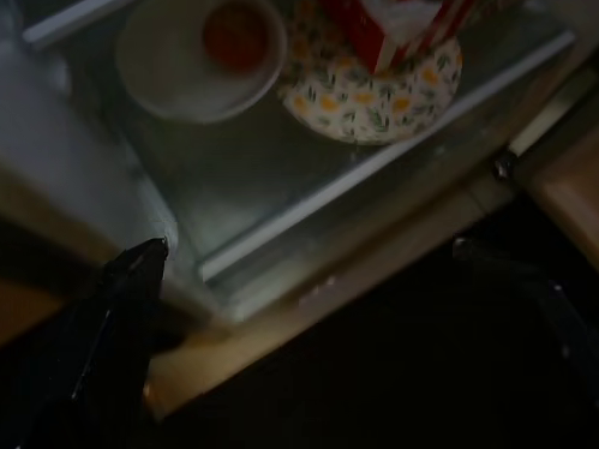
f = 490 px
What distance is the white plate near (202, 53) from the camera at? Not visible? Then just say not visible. 44.7 centimetres.
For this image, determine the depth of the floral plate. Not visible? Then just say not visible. 46.3 centimetres.
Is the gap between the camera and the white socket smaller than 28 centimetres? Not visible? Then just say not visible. not visible
